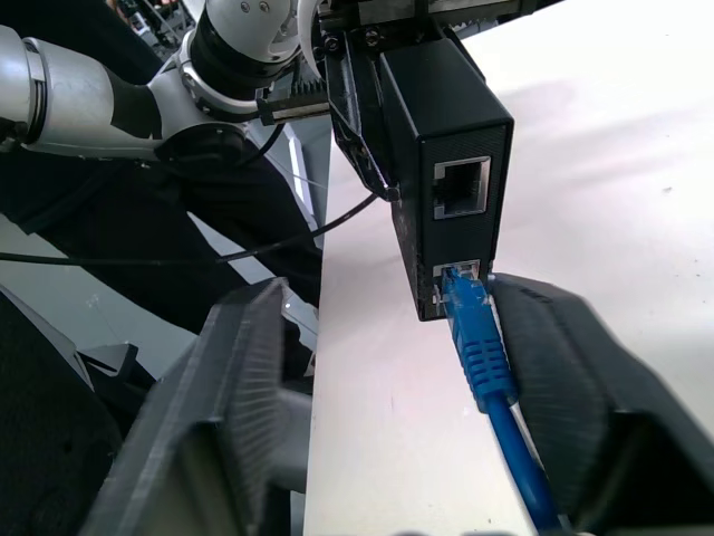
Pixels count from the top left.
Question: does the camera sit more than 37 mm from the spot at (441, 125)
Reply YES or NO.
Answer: YES.

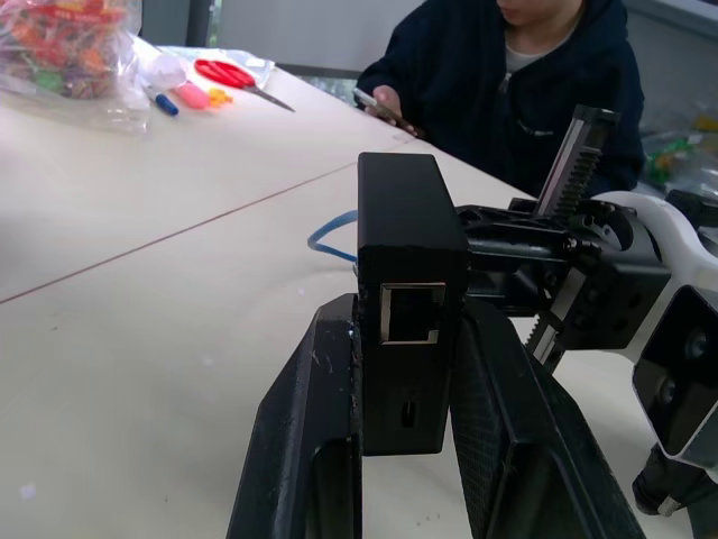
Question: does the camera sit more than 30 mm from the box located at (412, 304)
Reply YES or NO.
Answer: YES.

